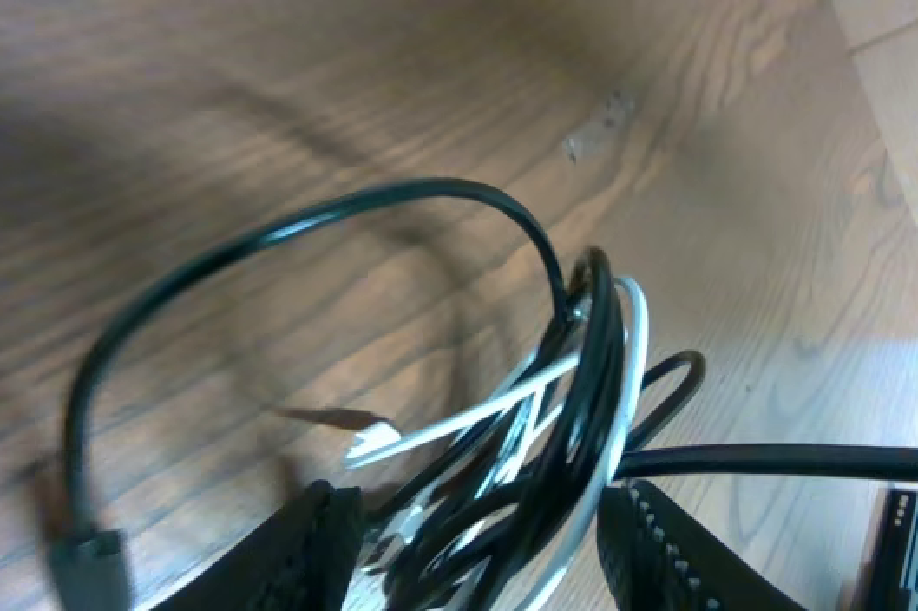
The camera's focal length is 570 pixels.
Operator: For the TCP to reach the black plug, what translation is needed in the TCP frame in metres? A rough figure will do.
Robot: You'd move 0.10 m to the left, 0.05 m down and 0.03 m forward.
